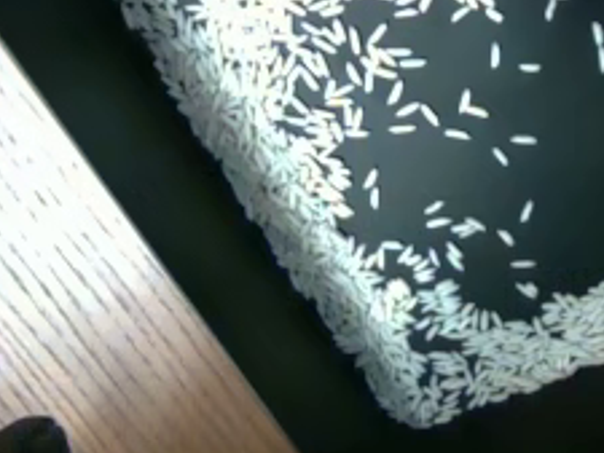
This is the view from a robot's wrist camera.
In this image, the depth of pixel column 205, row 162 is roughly 0.238 meters.
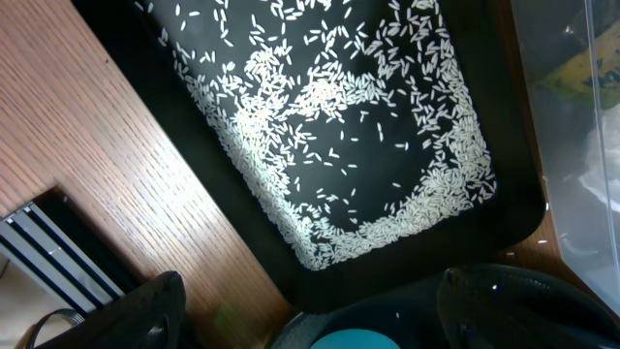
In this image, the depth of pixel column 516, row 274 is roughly 0.256 meters.
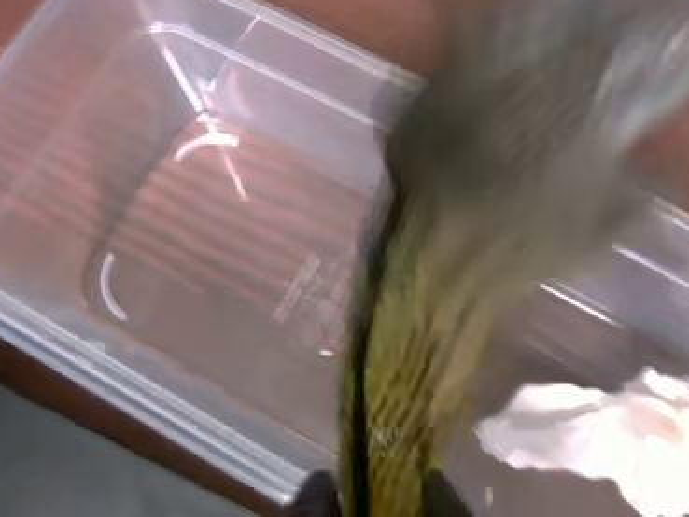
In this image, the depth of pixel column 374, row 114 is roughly 0.230 meters.
